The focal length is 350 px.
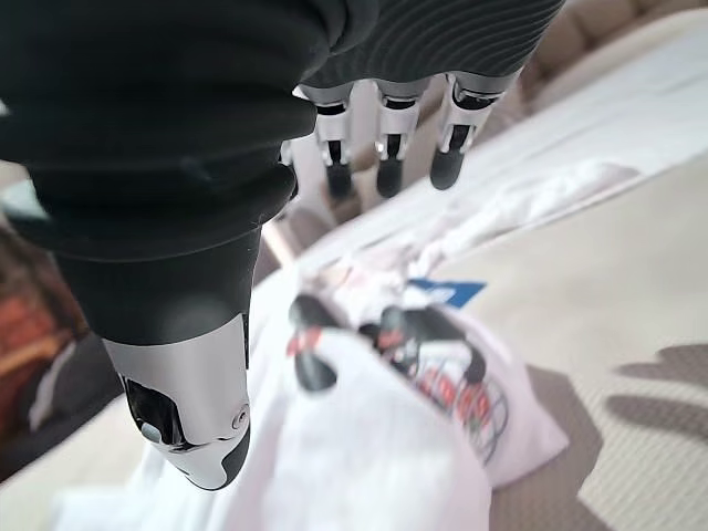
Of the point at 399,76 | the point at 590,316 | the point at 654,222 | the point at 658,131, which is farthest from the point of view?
the point at 658,131

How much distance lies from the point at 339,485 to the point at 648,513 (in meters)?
0.105

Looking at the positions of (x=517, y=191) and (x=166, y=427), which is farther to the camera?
(x=517, y=191)

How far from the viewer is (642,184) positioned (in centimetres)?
30.8

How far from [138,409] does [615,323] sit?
0.650 ft

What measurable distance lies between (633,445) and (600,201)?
279 millimetres

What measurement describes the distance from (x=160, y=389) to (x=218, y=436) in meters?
0.021

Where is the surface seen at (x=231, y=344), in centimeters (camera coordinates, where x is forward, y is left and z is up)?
(7.0, 2.2, -1.3)

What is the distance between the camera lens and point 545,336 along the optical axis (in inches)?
7.27

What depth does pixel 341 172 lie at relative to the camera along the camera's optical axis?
0.166 m

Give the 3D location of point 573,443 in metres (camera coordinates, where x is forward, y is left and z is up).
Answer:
(0.125, -0.083, -0.058)

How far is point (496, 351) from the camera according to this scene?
0.158 meters

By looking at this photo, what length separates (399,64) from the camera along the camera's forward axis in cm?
8.8

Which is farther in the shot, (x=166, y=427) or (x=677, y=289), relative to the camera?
(x=677, y=289)

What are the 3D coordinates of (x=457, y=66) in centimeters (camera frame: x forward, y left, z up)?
(9.1, -3.0, 5.5)

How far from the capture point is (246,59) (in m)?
0.046

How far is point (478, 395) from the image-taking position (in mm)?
146

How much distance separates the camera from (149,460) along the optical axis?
0.991 feet

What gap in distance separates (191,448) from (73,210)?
0.188 feet

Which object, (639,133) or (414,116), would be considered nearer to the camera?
(414,116)

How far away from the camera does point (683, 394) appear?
0.119 metres

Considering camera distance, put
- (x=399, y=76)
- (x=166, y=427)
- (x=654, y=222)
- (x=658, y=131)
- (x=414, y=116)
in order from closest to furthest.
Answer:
(x=166, y=427) < (x=399, y=76) < (x=414, y=116) < (x=654, y=222) < (x=658, y=131)

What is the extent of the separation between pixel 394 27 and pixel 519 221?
1.104 feet
